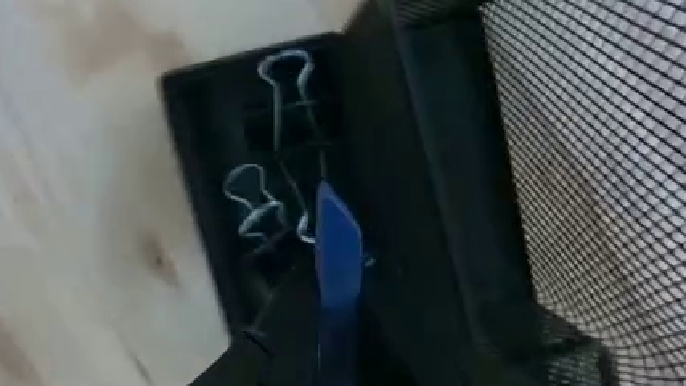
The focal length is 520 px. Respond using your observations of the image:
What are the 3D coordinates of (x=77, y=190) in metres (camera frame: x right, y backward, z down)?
(-0.098, -0.184, -0.001)

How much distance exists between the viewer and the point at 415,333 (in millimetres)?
75

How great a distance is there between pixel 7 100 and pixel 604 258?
0.728 ft

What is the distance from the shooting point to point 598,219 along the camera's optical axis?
7.76 inches

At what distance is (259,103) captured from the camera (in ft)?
0.596

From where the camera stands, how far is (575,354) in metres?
0.191

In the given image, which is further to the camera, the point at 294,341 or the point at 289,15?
the point at 289,15

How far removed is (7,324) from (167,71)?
0.115m

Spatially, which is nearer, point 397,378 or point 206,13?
point 397,378

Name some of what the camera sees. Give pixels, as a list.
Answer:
- blue pen [334,320]

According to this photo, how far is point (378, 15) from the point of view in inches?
5.59

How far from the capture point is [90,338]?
191 mm

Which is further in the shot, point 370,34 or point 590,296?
point 590,296

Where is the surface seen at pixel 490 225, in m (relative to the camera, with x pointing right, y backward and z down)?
(0.056, -0.206, 0.013)

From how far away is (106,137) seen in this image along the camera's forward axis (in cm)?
18.4

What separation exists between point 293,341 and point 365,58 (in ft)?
0.346

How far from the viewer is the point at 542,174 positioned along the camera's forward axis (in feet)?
0.666

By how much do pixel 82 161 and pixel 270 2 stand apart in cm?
8.9
